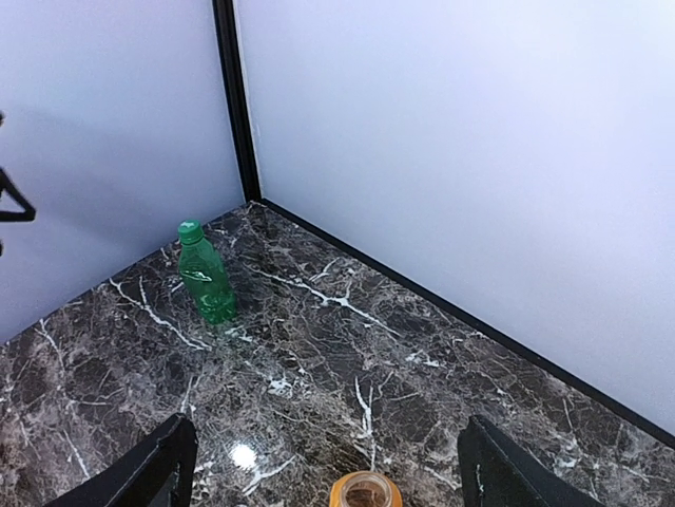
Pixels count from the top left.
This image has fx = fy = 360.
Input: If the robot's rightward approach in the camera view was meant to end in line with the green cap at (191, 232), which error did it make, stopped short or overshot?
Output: overshot
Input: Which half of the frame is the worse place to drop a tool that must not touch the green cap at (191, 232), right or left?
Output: left
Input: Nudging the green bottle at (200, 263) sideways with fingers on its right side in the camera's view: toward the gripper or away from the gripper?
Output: away from the gripper
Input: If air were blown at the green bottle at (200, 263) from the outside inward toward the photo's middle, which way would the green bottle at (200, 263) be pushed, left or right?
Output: right
